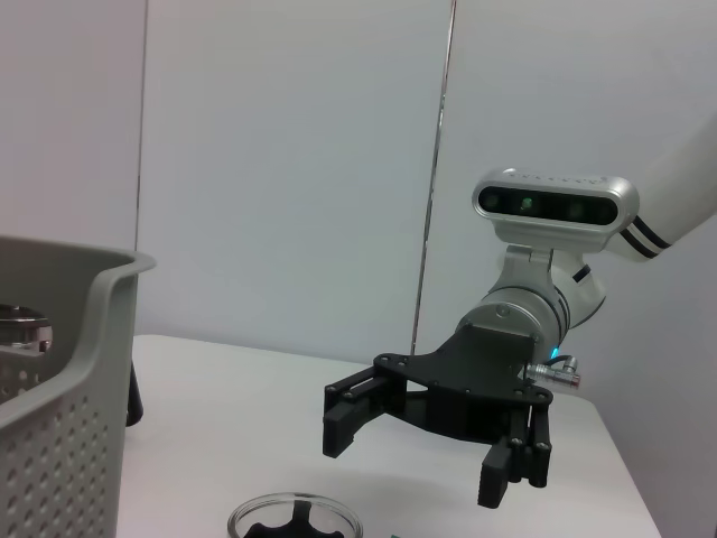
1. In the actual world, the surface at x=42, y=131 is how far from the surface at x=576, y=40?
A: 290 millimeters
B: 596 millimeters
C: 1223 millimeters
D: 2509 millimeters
B
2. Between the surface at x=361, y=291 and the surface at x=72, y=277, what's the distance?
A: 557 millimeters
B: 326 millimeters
A
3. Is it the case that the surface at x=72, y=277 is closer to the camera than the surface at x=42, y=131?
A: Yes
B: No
A
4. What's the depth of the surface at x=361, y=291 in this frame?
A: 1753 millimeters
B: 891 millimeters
B
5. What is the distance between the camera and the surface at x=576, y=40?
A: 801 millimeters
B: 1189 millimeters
A
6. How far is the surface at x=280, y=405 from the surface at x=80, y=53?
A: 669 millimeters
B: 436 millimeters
B
